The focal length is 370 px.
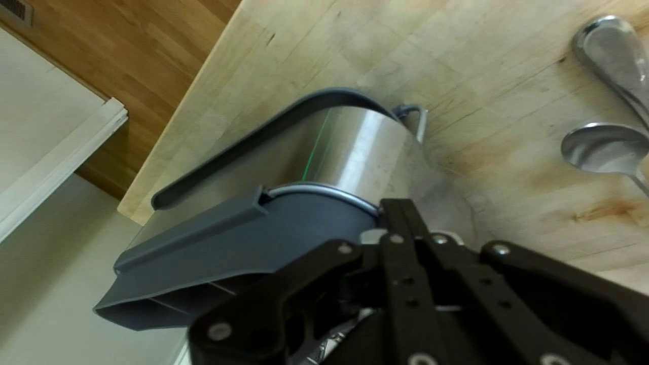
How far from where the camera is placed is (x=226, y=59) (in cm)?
28.4

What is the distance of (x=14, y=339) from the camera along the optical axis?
2.026 meters

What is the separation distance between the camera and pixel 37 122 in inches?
64.27

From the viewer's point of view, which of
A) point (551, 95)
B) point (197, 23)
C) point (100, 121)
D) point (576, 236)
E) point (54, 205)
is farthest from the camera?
point (54, 205)

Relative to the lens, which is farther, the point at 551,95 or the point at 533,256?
the point at 551,95

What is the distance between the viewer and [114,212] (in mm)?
2616

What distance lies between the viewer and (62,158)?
1.628 m

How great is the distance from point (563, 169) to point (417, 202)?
148mm

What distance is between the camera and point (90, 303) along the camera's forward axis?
2309 mm

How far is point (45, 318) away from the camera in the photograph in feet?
7.039

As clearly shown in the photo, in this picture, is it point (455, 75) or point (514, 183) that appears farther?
point (514, 183)

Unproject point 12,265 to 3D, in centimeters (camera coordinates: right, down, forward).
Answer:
(-181.0, 47.0, 214.6)

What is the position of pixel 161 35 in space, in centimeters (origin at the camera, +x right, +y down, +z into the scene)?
(-64.4, -57.8, 145.0)

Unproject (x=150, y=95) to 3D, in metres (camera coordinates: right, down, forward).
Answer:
(-0.825, -0.415, 1.736)

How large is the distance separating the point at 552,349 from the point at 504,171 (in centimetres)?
23.7

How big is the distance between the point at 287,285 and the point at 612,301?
0.276 feet

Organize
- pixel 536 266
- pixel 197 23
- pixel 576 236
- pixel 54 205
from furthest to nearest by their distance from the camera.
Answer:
pixel 54 205, pixel 197 23, pixel 576 236, pixel 536 266

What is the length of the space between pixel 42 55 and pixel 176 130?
1891mm

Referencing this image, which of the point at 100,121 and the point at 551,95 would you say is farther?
the point at 100,121

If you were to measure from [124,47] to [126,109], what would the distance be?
0.404 m

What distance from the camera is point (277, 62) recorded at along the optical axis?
27.3 centimetres

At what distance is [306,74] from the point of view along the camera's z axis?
0.274 metres

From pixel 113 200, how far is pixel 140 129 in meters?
0.950
